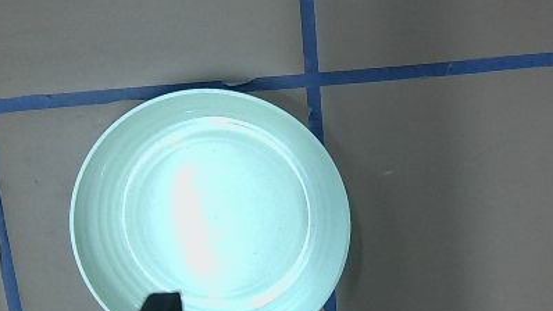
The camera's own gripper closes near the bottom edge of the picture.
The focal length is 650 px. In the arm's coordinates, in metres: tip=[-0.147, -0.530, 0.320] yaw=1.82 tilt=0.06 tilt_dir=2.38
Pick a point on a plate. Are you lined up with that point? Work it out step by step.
Plate: at (210, 197)
Spot straight below the gripper: (333, 127)
Error right in the image: about -0.091 m
Error up in the image: about -0.050 m
Image right, in the arm's axes = (cos(yaw), sin(yaw)) = (cos(1.82), sin(1.82)) = (-0.247, 0.969)
Image up, in the arm's axes = (-sin(yaw), cos(yaw)) = (-0.969, -0.247)
Move = error right * image right + error up * image up = -0.091 * (-0.247, 0.969) + (-0.050) * (-0.969, -0.247) = (0.071, -0.076) m
New position = tip + move = (-0.147, -0.530) + (0.071, -0.076) = (-0.076, -0.606) m
Distance to move = sqrt(0.071^2 + (-0.076)^2) = 0.104 m
Lined up (within 0.02 m)? 0.104 >= 0.02, so no
